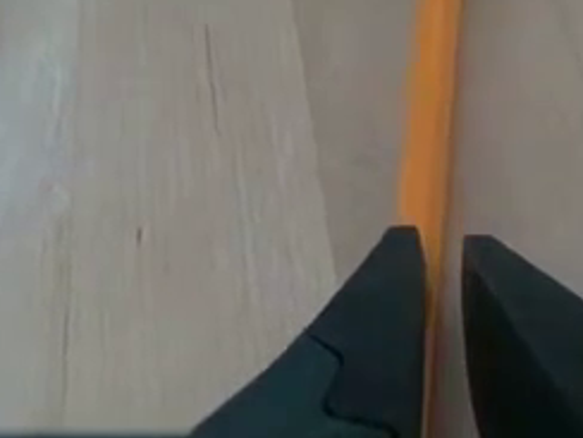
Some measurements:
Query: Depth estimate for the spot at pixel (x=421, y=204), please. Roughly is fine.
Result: 4 inches.
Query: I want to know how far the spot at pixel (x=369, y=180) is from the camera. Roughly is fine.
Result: Roughly 4 inches from the viewpoint.
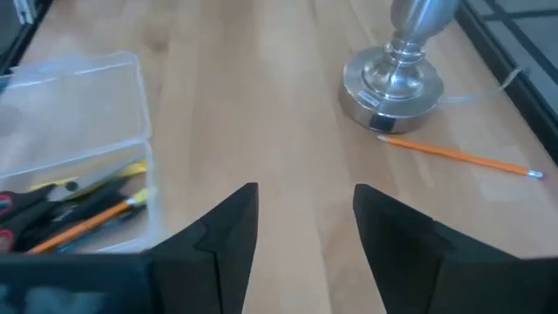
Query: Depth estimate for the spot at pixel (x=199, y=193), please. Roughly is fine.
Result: 12 inches.
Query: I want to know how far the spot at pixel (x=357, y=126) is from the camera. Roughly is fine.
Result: Roughly 14 inches from the viewpoint.
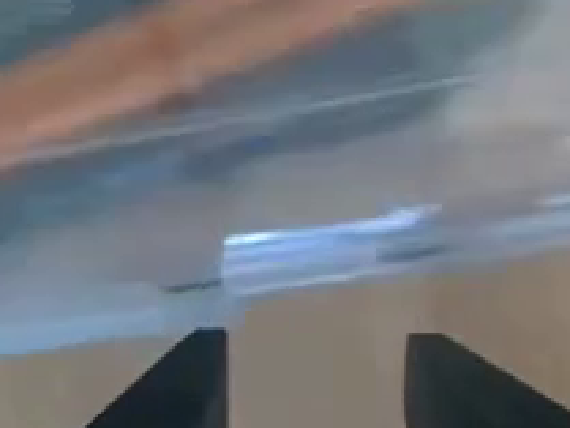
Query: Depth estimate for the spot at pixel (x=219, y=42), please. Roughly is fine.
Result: 5 inches.
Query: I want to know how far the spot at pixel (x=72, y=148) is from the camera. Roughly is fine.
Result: Roughly 5 inches from the viewpoint.
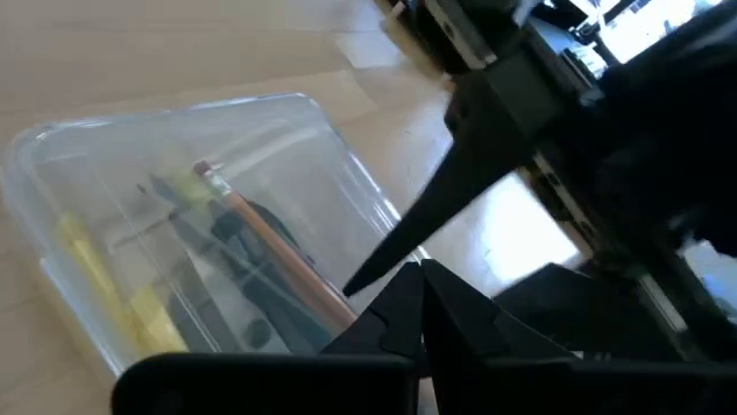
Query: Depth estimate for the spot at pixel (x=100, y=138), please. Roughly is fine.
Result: 7 inches.
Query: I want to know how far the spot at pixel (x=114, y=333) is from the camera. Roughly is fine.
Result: Roughly 5 inches from the viewpoint.
